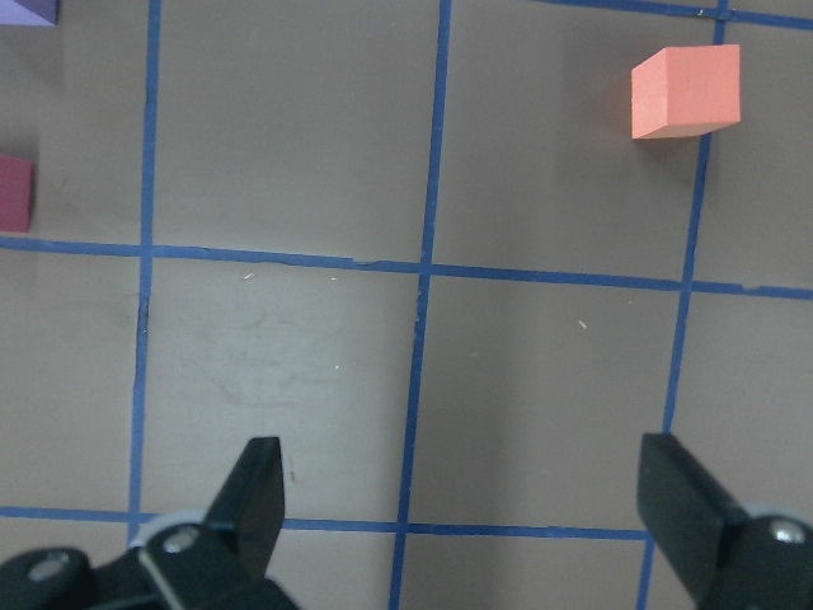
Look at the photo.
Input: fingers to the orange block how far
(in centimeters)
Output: 42.0 cm.
